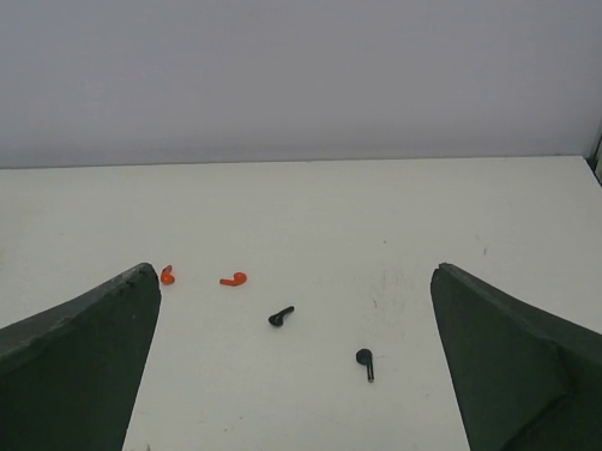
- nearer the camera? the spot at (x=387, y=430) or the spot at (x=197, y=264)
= spot at (x=387, y=430)
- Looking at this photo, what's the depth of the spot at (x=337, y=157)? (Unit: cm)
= 75.9
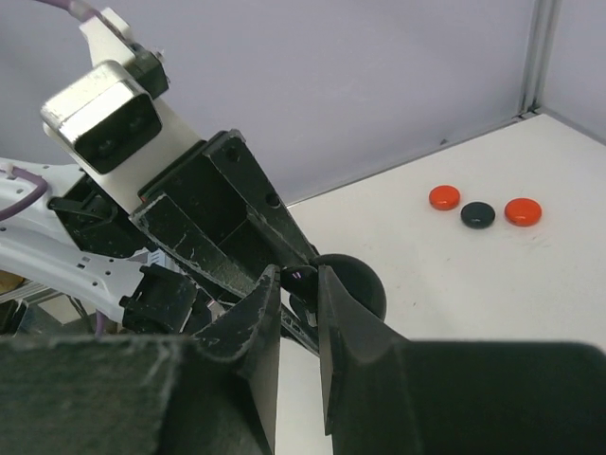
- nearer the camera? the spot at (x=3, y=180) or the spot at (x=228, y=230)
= spot at (x=228, y=230)
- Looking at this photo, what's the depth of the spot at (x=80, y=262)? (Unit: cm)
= 41.3
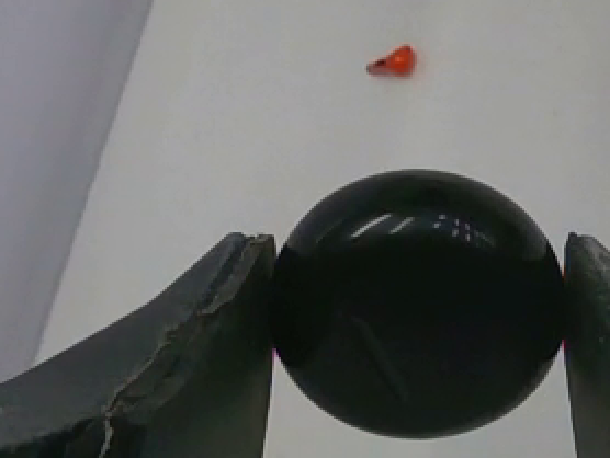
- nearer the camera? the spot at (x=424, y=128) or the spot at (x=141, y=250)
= spot at (x=424, y=128)
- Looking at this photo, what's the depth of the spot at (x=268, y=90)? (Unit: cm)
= 53.3
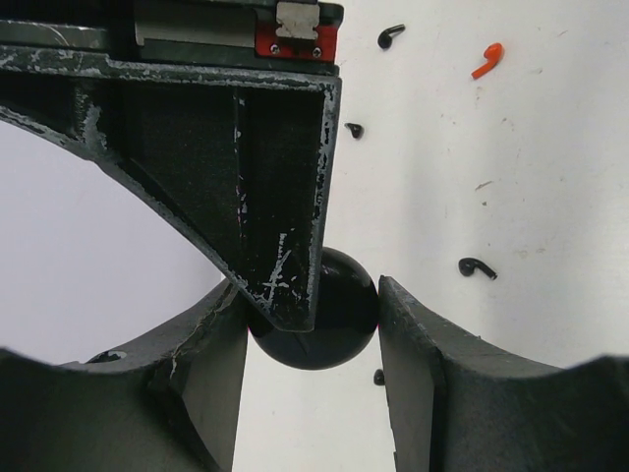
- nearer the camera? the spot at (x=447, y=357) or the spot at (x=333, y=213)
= spot at (x=447, y=357)
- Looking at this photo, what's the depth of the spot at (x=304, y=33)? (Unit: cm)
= 8.5
